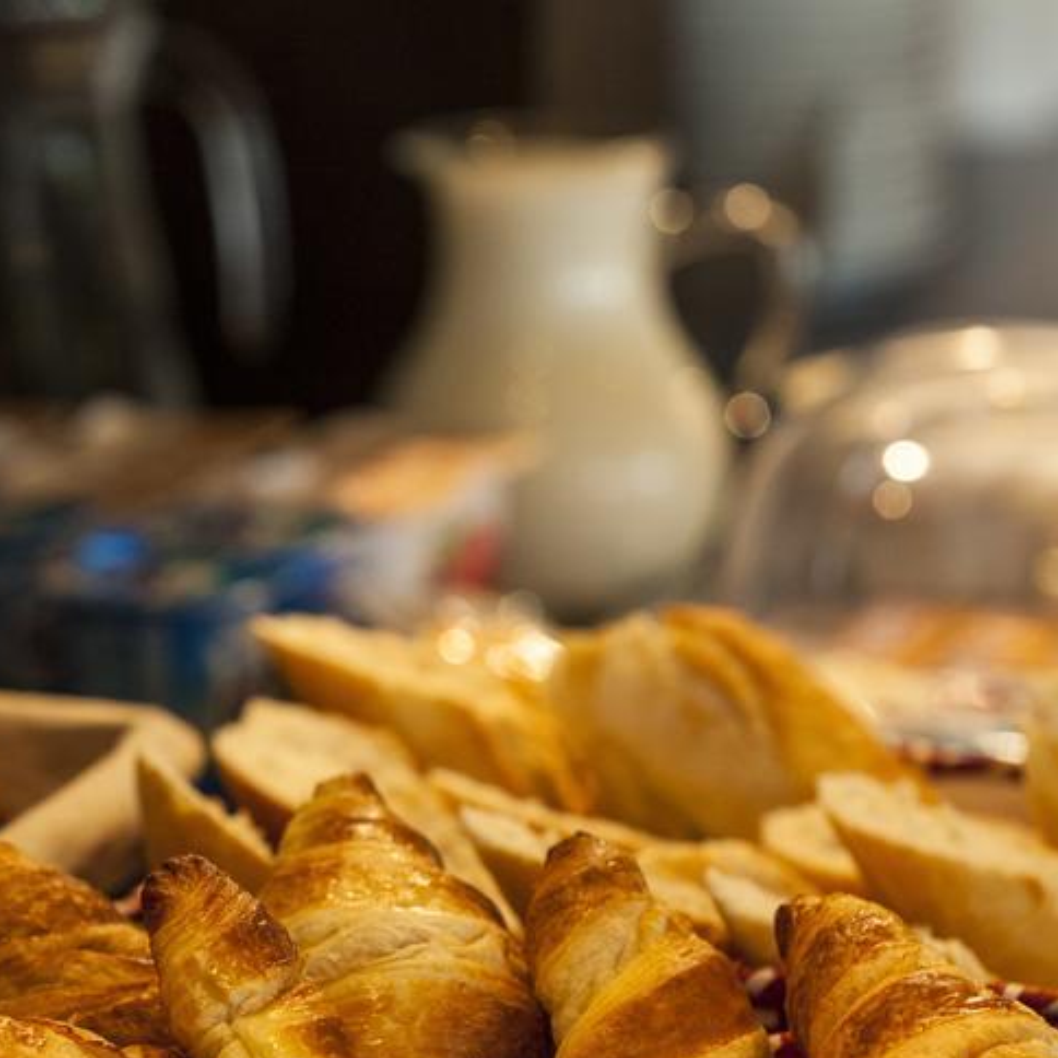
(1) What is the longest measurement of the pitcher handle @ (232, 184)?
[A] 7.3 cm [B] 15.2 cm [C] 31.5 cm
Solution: B
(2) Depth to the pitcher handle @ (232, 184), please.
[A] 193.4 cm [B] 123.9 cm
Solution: A
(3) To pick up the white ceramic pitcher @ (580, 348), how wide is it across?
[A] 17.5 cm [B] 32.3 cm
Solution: A
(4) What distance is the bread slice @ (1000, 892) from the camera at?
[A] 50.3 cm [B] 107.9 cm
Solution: B
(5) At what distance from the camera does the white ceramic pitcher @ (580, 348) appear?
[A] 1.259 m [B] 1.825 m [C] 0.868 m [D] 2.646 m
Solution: B
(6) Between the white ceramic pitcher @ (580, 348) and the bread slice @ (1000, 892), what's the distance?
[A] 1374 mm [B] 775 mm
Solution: B
